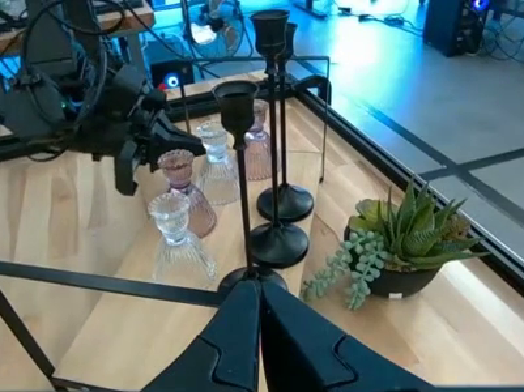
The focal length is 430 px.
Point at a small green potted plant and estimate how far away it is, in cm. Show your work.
Pixel: (405, 237)
Endpoints: (320, 270), (467, 220)
Span in the image = sqrt((467 - 320)^2 + (270 - 220)^2) = 155 px
Actual span: about 14.9 cm
Distance from the camera = focal length * actual span / span in the image = 430 * 14.9 / 155 = 41.3 cm
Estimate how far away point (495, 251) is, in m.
0.468
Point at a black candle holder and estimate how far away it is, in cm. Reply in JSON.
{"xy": [234, 93], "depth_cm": 35.6}
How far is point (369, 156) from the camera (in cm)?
66.6
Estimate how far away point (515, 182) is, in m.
1.947
